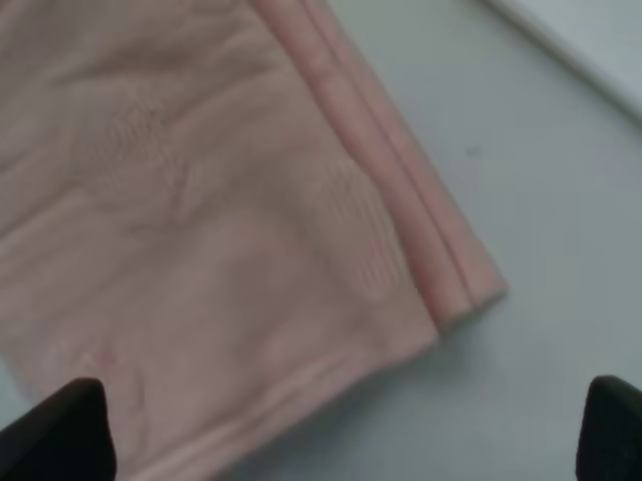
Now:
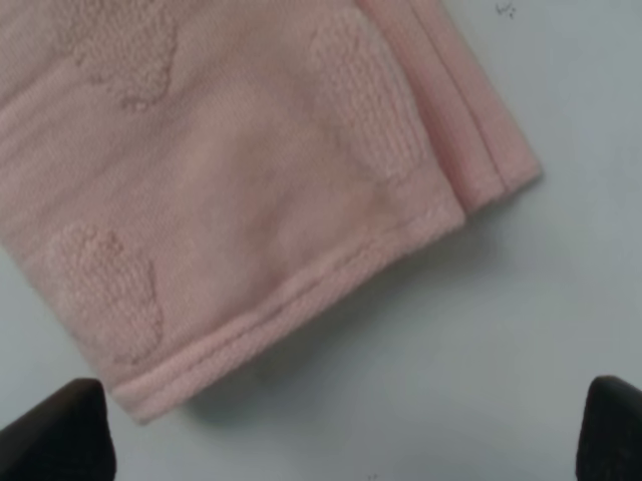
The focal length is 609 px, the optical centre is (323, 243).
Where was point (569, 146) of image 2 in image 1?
[528, 267]
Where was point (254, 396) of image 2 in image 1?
out of view
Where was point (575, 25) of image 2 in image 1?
[529, 163]
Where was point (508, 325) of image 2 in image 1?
[480, 432]
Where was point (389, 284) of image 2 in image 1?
[369, 392]
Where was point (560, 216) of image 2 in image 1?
[524, 330]
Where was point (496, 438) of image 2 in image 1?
out of view
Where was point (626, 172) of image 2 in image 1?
[580, 290]
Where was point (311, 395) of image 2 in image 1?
out of view
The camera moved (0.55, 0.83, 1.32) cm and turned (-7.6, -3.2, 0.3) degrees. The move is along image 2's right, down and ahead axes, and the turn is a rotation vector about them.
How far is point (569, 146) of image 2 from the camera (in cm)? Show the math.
Match in image 1: (528, 267)
Lens distortion: small
Corrected for the turn = (528, 267) rotated by (7.6, 3.2, -0.3) degrees = (567, 184)
Shift in y = 184 - 146 = 38 px
Pixels from centre = 184 - 243 = -59 px
Depth = (focal length * move down - pixels from centre * move ahead) / shift = (609 * 0.83 - (-59) * 1.32) / 38 = (505.47 - (-77.88)) / 38 = 583.35 / 38 = 15.4 cm
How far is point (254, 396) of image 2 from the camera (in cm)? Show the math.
Match in image 1: out of view, so can't triangulate
Depth ~ 18.3 cm
